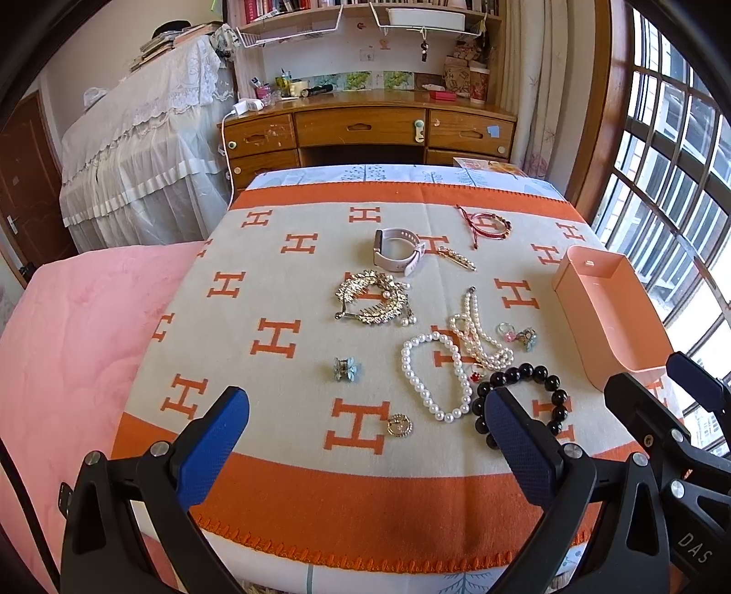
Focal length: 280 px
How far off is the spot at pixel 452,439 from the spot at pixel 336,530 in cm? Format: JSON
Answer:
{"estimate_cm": 11.3}
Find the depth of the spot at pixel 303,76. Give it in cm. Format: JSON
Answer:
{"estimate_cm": 107.9}
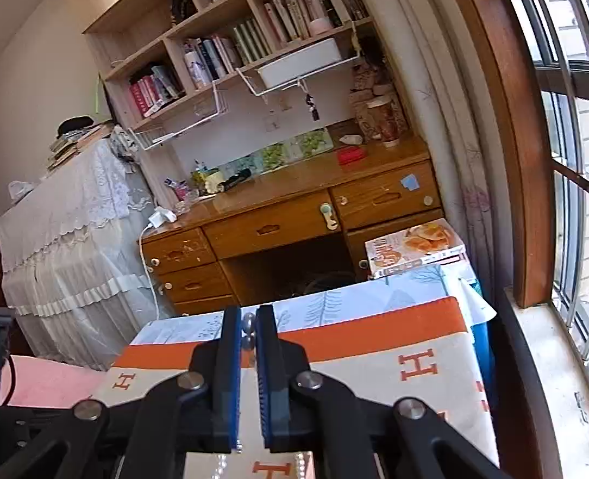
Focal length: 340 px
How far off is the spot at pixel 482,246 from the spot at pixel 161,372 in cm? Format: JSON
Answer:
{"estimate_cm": 98.9}
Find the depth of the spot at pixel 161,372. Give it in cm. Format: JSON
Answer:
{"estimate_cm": 53.9}
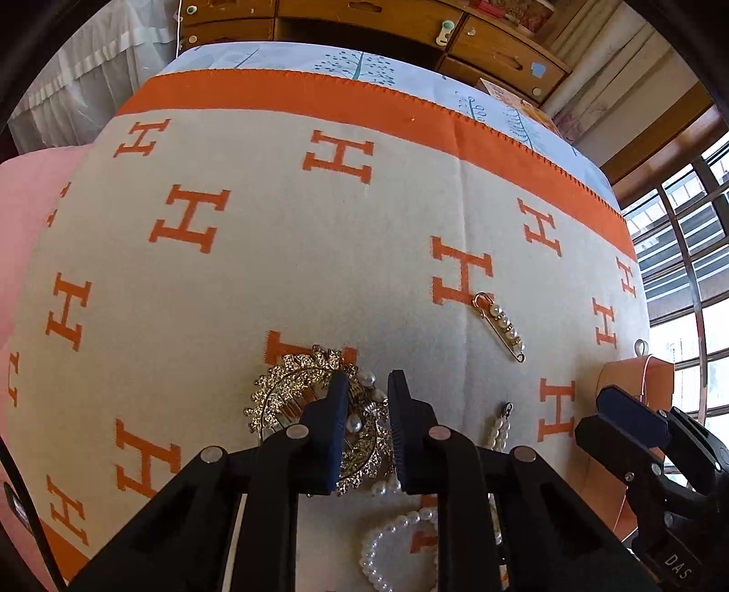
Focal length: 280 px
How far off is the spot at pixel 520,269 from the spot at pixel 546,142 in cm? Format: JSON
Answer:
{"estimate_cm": 23.9}
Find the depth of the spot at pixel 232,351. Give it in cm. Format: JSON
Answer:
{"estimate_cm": 12.6}
